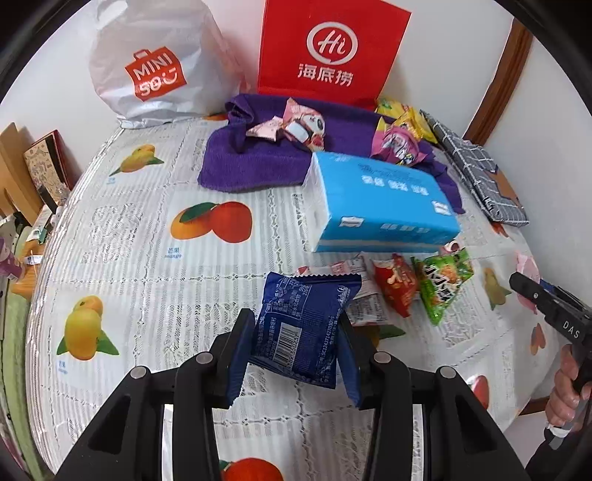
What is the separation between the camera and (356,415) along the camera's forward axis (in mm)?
139

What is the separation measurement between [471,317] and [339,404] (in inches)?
7.36

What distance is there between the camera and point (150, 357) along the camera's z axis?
13.8 centimetres

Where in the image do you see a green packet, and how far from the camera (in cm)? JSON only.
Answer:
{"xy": [444, 284], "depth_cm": 17.7}

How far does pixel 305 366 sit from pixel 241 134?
264 millimetres

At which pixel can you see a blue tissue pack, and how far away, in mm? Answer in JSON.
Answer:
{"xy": [380, 206], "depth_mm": 176}

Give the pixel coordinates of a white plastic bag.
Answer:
(155,66)

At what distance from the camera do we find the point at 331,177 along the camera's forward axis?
0.18 m

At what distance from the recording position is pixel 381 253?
219mm

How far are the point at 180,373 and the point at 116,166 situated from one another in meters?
0.33

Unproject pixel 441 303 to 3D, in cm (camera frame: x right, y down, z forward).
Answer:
(14.6, 4.6, 18.5)

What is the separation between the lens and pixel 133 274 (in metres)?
0.17

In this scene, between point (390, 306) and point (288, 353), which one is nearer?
point (288, 353)

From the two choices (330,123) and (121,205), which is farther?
(330,123)

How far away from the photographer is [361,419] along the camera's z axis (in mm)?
138

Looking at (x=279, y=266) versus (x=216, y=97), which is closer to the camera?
(x=279, y=266)

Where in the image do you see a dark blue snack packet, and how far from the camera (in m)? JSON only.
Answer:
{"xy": [301, 325], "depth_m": 0.106}

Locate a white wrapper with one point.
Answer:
[365,292]

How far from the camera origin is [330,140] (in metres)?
0.31

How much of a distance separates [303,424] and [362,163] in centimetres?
23.0

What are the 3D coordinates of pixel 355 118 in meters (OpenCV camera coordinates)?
(0.117, -0.258, 0.356)

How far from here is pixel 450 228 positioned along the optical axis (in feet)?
0.61

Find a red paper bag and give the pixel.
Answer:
[329, 51]
